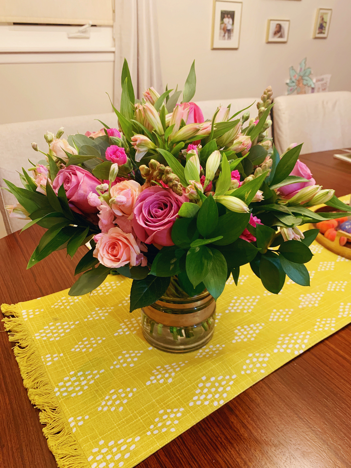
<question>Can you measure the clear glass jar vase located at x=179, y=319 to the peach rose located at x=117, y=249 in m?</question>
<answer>~0.21 m</answer>
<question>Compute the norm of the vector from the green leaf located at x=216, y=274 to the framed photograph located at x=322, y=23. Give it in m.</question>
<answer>~3.49 m</answer>
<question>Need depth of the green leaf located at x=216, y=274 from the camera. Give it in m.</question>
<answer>~0.67 m</answer>
